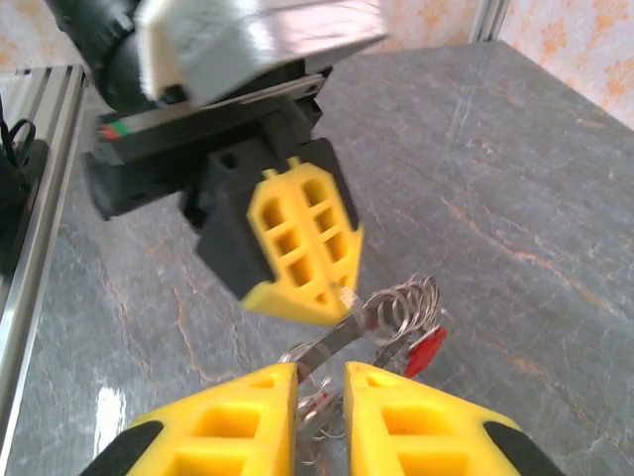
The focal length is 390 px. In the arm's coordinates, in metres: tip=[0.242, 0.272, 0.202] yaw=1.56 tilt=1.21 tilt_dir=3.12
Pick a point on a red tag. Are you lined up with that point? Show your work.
Red tag: pixel (423, 352)
Going straight down, the gripper lands: below the picture
Offset right in the picture: about 0.055 m
Offset up in the picture: about 0.055 m
Picture right, in the arm's axes = (cos(yaw), sin(yaw)) = (cos(1.56), sin(1.56)) = (0.011, 1.000)
Picture up, in the arm's axes = (-sin(yaw), cos(yaw)) = (-1.000, 0.011)
Move = offset right * picture right + offset up * picture up = 0.055 * (0.011, 1.000) + 0.055 * (-1.000, 0.011) = (-0.054, 0.056) m
Goal = tip + move = (0.242, 0.272) + (-0.054, 0.056) = (0.188, 0.328) m
Distance to move = sqrt((-0.054)^2 + 0.056^2) = 0.078 m
Lined up (within 0.02 m)? 0.078 >= 0.02, so no
